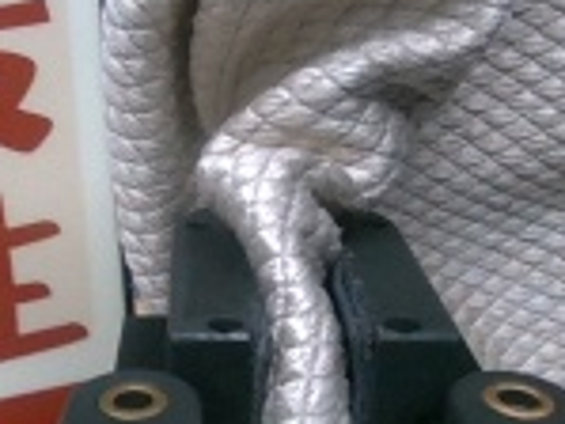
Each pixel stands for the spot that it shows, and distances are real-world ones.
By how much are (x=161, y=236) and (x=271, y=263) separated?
2.3 centimetres

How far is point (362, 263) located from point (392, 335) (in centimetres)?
1.5

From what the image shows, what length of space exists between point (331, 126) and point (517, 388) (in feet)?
0.114

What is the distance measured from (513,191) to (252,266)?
0.036m

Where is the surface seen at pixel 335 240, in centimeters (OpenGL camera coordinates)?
(0.6, -0.3, -9.5)

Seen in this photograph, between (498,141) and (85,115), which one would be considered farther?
(85,115)

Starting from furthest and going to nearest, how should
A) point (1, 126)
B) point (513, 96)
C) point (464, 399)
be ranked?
1. point (1, 126)
2. point (513, 96)
3. point (464, 399)

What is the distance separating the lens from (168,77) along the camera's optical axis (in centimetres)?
9.9

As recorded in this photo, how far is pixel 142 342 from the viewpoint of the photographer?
84mm

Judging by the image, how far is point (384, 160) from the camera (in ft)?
0.312

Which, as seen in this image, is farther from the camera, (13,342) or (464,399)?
(13,342)

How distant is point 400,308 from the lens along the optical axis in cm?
8.1

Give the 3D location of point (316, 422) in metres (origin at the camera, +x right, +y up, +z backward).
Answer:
(0.003, -0.020, -0.079)

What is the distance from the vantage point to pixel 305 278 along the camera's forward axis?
88mm

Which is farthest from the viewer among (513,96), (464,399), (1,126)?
(1,126)

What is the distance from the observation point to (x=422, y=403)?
7.7 centimetres

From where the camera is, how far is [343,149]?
9.4 centimetres

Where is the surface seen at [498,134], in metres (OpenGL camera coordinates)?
(0.026, 0.009, -0.102)

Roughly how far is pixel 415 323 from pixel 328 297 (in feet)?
0.044

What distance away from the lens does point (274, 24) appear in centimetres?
9.1

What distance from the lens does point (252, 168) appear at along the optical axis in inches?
3.61

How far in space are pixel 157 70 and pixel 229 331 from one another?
0.036m

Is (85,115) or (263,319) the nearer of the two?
(263,319)
